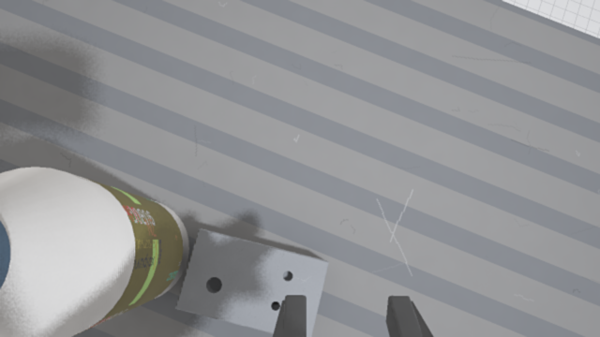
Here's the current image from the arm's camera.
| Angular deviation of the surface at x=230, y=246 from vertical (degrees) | 90 |
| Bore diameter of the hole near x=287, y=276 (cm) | 0.5 |
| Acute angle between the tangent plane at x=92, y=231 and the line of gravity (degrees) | 28 |
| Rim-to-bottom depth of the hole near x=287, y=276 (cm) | 0.5 |
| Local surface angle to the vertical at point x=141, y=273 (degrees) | 0 |
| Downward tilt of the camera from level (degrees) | 80 |
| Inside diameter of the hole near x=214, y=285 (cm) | 0.8 |
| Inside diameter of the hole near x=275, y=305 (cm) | 0.5 |
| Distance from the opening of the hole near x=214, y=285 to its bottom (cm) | 1.0 |
